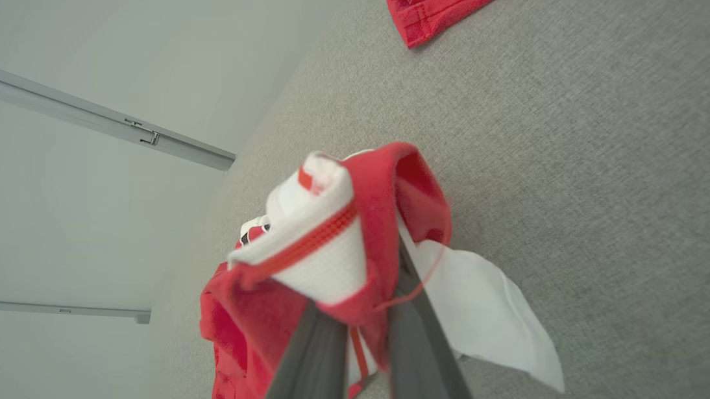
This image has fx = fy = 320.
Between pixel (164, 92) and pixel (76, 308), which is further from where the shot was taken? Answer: Pixel (76, 308).
